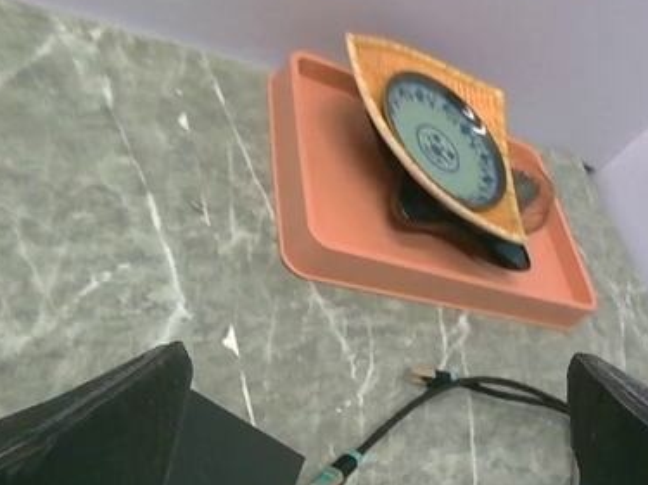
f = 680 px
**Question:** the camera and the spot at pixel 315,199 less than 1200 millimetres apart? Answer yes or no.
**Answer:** yes

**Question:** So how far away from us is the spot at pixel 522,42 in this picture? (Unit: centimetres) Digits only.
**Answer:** 71.7

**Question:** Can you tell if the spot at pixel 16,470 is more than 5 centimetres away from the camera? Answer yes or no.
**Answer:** yes

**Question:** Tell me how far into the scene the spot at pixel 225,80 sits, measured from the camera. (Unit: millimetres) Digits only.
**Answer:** 620

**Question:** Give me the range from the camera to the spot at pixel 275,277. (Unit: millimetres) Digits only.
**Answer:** 521

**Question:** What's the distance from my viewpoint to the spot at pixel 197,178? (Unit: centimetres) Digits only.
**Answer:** 53.8

